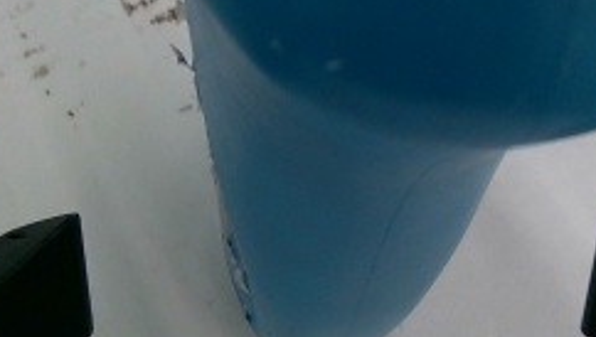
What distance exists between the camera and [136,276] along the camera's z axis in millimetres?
169

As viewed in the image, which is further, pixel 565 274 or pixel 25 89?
pixel 25 89

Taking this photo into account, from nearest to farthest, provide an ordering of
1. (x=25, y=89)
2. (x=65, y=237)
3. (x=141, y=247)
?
(x=65, y=237), (x=141, y=247), (x=25, y=89)

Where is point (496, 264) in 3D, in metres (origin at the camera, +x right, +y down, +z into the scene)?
(0.065, 0.032, 0.175)

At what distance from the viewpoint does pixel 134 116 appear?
19.5 centimetres

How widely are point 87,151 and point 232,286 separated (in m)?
0.071

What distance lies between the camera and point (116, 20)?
0.212 meters

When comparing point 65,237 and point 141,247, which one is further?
point 141,247

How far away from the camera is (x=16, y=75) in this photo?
0.200 m

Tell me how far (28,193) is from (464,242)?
0.487ft

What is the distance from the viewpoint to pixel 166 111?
0.196 m

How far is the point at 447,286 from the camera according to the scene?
172mm

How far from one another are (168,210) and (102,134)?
3.9 cm

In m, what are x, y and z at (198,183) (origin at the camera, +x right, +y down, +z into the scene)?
(-0.034, 0.005, 0.184)

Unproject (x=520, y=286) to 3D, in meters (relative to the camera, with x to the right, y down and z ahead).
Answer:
(0.072, 0.038, 0.172)

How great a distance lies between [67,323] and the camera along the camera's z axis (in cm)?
8.7

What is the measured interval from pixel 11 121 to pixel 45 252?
5.18 inches

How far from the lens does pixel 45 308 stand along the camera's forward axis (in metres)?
0.080

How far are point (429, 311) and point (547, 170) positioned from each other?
6.8cm

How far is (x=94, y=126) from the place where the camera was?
192 millimetres

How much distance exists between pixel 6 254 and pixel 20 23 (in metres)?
0.163

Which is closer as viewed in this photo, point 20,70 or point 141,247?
point 141,247

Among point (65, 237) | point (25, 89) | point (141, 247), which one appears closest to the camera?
point (65, 237)
